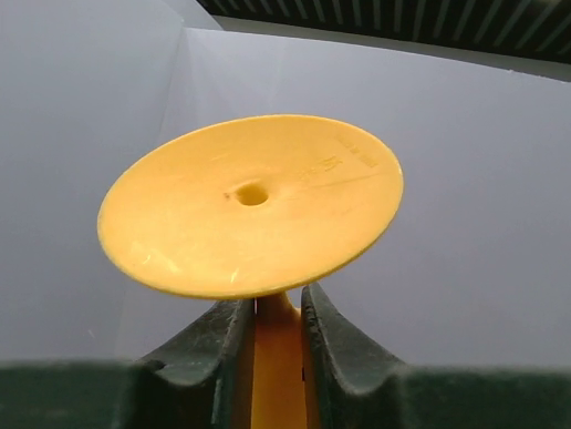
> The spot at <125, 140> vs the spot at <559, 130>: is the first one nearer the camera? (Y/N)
N
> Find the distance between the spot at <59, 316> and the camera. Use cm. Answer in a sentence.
In this image, the depth of the spot at <59, 316> is roughly 79.6 cm.
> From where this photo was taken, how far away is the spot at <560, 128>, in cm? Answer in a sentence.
The distance between the camera and the spot at <560, 128> comes out to 73.6 cm.
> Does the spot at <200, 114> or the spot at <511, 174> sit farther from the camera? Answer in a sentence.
As for the spot at <200, 114> and the spot at <511, 174>, the farther away is the spot at <200, 114>.
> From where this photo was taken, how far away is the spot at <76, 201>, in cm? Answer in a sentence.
Measured from the camera, the spot at <76, 201> is 77.2 cm away.
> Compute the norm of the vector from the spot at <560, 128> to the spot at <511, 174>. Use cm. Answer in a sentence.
The distance separating the spot at <560, 128> and the spot at <511, 174> is roughly 10.8 cm.
